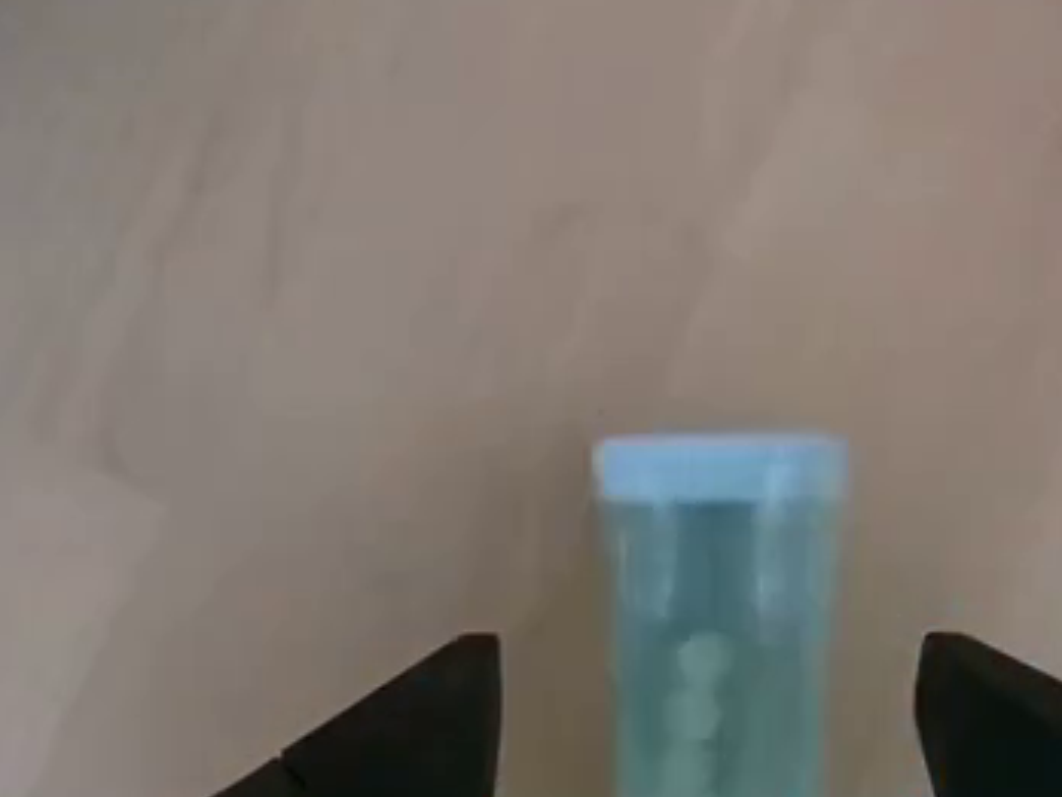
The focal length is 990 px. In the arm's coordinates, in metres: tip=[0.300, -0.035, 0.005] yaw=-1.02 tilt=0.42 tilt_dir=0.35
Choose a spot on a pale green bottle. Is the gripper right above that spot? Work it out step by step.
Pale green bottle: pixel (712, 722)
Spot straight below the gripper: (683, 678)
Offset right in the image ≈ 0.004 m
Offset up in the image ≈ -0.006 m
Image right, in the arm's axes = (cos(yaw), sin(yaw)) = (cos(-1.02), sin(-1.02)) = (0.523, -0.852)
Image up, in the arm's axes = (-sin(yaw), cos(yaw)) = (0.852, 0.523)
Move = offset right * image right + offset up * image up = 0.004 * (0.523, -0.852) + (-0.006) * (0.852, 0.523) = (-0.003, -0.007) m
New position = tip + move = (0.300, -0.035) + (-0.003, -0.007) = (0.297, -0.042) m
Length of the move = sqrt((-0.003)^2 + (-0.007)^2) = 0.008 m
Lined up (within 0.02 m)? 0.008 < 0.02, so yes
